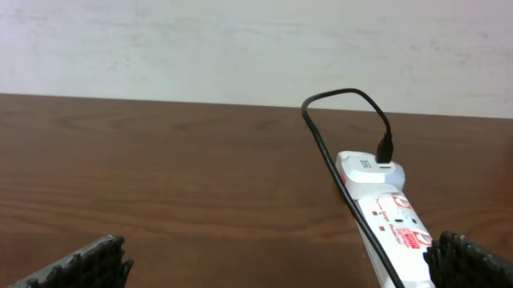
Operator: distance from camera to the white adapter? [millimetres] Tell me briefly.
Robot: Somewhere near 345 millimetres.
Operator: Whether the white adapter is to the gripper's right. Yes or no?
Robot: Yes.
